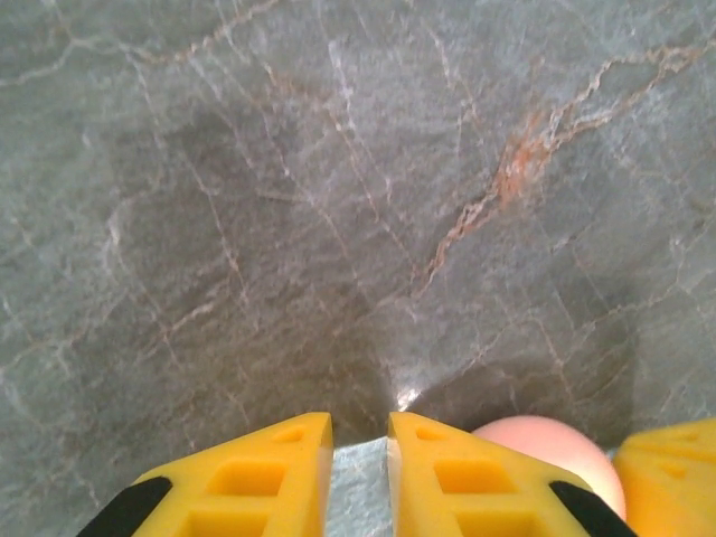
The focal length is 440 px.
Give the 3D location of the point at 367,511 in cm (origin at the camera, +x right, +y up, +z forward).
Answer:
(0.3, -5.6, 10.1)

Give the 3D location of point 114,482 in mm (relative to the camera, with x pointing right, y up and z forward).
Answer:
(-45, -40, 83)

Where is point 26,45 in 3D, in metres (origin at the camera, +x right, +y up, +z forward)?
(-0.049, 0.033, 0.065)

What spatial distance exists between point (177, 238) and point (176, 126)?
19 mm

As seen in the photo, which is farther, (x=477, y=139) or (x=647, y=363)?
(x=647, y=363)

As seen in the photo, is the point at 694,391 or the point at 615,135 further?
the point at 694,391

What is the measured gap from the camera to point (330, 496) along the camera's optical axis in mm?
98

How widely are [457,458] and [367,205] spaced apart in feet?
0.156

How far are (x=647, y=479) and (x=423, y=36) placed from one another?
4.05 inches

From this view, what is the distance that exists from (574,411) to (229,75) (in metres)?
0.113

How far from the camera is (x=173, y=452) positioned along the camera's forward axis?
85 mm

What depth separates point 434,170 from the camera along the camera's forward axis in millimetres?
88

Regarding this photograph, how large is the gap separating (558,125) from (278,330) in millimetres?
74

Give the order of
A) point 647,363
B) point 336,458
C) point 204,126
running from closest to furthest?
point 204,126, point 336,458, point 647,363

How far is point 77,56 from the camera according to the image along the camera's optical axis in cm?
6.7

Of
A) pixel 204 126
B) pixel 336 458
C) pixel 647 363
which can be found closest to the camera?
pixel 204 126

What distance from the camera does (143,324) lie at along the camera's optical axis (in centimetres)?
7.8

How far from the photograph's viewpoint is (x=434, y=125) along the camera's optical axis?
0.284ft

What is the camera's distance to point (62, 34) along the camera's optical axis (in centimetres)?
6.6

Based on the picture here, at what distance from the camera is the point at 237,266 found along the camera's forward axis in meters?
0.081

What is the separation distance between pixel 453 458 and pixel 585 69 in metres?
0.084

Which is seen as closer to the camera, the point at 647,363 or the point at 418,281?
the point at 418,281

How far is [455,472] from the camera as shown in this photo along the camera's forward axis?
0.226 feet
